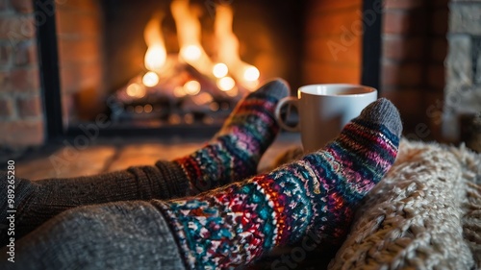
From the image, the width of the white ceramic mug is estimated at 7.0 cm.
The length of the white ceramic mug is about 12.5 cm.
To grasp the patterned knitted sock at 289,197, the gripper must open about 9.5 cm.
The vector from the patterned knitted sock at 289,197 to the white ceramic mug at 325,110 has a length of 16.1 cm.
